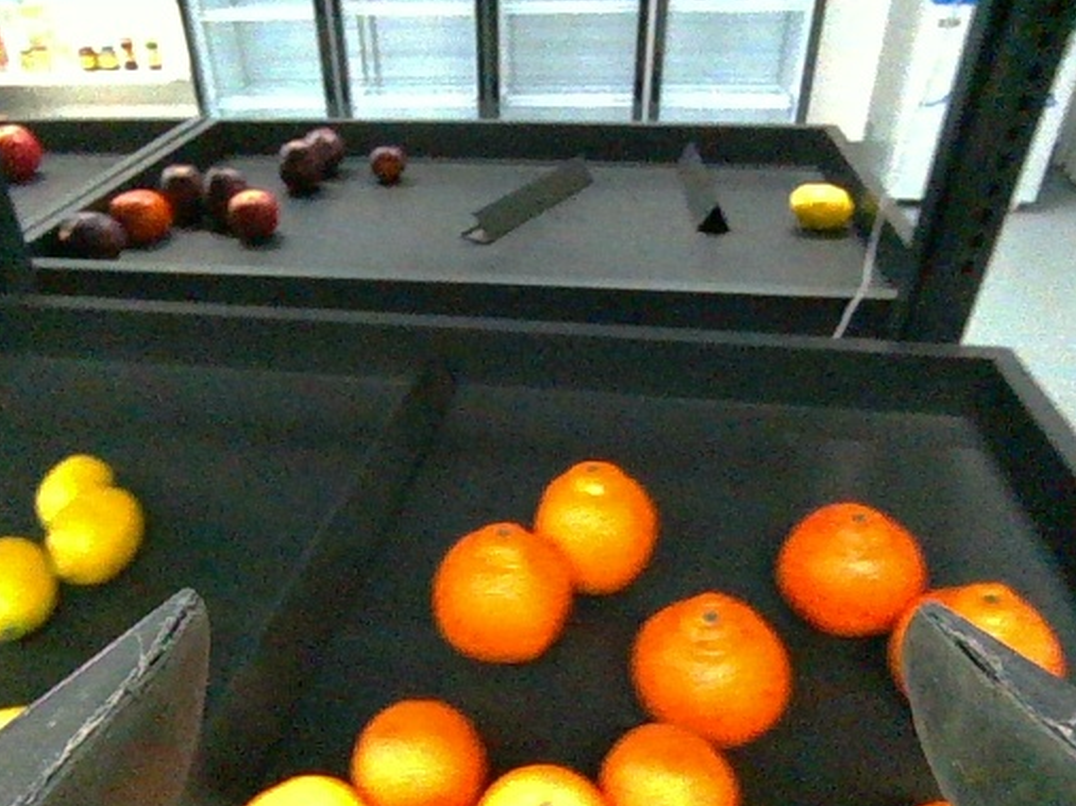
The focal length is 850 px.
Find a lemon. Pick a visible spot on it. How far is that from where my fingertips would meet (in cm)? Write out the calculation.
Where the fingertips would meet: pixel (552, 627), depth ~ 10.0 cm
Lemon: pixel (5, 588), depth ~ 61.8 cm
Forward = object depth - fingertip depth = 61.8 - 10.0 = 51.8 cm
Right of the fingertips ~ -36.1 cm
Down from the fingertips ~ 8.8 cm
Straight-line distance = sqrt(forward**2 + right**2 + down**2) = sqrt(51.8**2 + (-36.1)**2 + 8.8**2) = 63.7 cm
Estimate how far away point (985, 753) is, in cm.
8.5
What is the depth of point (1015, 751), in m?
0.08
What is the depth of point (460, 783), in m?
0.48
